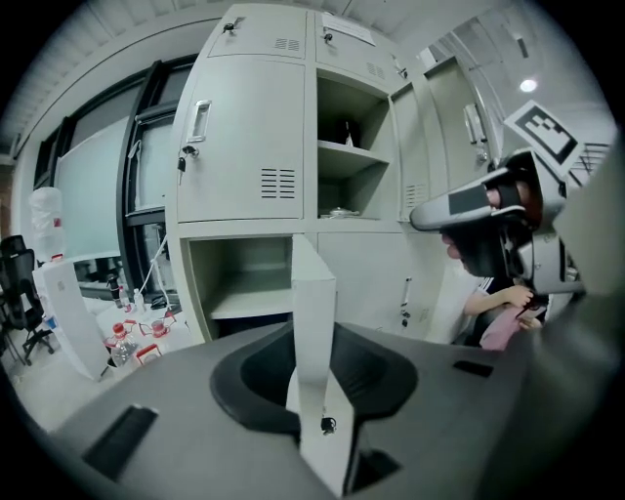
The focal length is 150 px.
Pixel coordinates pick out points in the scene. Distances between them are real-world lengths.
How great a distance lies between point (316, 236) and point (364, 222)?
129mm

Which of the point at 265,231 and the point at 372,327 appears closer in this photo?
the point at 265,231

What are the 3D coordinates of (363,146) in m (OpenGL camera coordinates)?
(0.212, 0.416, -0.508)

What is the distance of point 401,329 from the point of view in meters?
0.49

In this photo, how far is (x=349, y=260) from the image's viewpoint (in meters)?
0.35

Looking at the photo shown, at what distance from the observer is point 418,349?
0.184 ft

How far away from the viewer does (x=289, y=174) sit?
11.02 inches

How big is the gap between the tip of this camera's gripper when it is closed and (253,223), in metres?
0.23

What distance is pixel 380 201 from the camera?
469 mm

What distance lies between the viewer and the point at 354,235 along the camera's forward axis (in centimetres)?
34.6

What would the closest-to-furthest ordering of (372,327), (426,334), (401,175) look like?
1. (401,175)
2. (372,327)
3. (426,334)

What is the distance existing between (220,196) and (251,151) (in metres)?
0.11

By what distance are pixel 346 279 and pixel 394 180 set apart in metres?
0.34

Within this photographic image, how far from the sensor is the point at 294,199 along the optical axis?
0.29 meters

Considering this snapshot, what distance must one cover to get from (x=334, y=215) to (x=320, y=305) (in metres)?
0.34

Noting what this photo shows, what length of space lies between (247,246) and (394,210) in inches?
23.88

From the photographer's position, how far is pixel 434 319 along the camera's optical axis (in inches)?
21.80

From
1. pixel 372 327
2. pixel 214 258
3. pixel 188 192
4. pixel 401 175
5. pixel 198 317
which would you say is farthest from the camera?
pixel 214 258

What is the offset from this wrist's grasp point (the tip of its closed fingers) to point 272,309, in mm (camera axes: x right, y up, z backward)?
(-112, -108, -267)

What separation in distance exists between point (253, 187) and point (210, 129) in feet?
0.53

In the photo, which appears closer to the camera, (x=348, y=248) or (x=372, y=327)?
(x=348, y=248)

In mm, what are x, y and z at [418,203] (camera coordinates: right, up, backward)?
(277, 119, -324)

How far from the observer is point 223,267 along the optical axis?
0.61 meters

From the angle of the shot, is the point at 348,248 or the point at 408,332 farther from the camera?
the point at 408,332

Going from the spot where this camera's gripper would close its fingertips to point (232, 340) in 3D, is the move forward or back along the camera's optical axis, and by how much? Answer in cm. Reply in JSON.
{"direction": "back", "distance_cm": 4.0}

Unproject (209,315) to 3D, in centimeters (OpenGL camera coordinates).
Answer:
(-27.3, -17.9, -33.1)

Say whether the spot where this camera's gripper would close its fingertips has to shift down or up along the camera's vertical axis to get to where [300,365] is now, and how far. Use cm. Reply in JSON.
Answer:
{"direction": "down", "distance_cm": 3.1}
